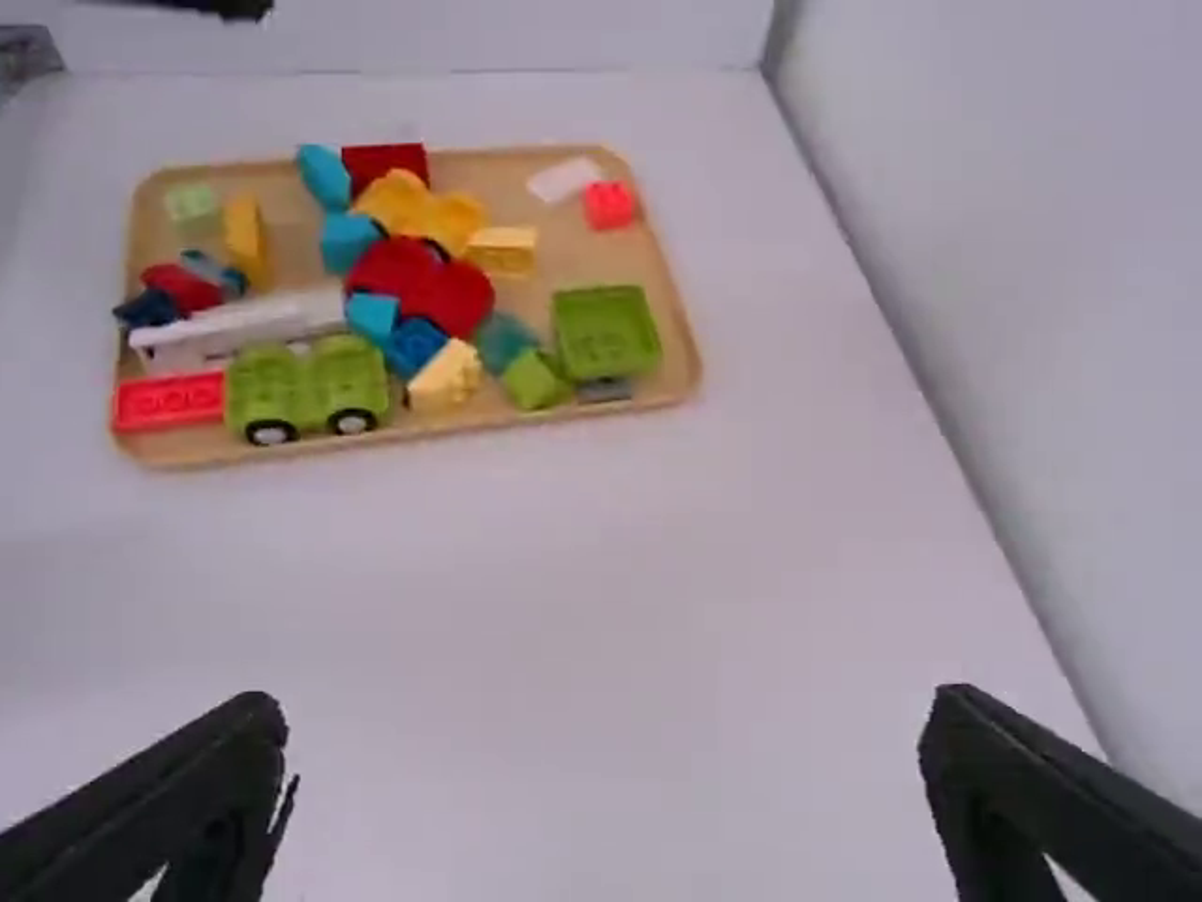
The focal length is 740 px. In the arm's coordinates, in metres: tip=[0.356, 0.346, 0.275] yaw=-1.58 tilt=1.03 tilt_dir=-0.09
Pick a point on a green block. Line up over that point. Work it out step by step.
Green block: pixel (607, 337)
Spot straight below the gripper: (522, 880)
Gap right in the image ~ 0.036 m
Gap up in the image ~ 0.309 m
Image right, in the arm's axes = (cos(yaw), sin(yaw)) = (cos(-1.58), sin(-1.58)) = (-0.009, -1.000)
Image up, in the arm's axes = (-sin(yaw), cos(yaw)) = (1.000, -0.009)
Move = gap right * image right + gap up * image up = 0.036 * (-0.009, -1.000) + 0.309 * (1.000, -0.009) = (0.309, -0.039) m
New position = tip + move = (0.356, 0.346) + (0.309, -0.039) = (0.665, 0.307) m
Length of the move = sqrt(0.309**2 + (-0.039)**2) = 0.311 m
Lined up to begin with (within 0.02 m)? 0.311 >= 0.02, so no
